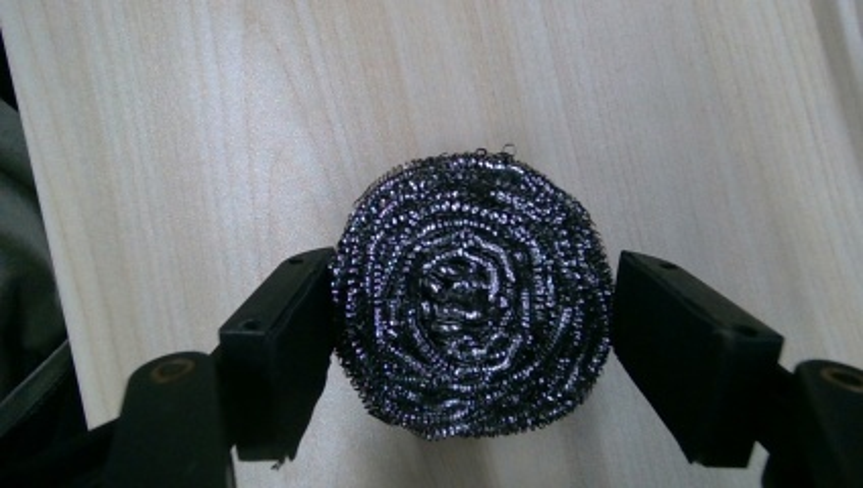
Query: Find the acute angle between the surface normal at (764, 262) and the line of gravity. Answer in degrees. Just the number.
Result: 0
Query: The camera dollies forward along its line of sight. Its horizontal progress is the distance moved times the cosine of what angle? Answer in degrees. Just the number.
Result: 89
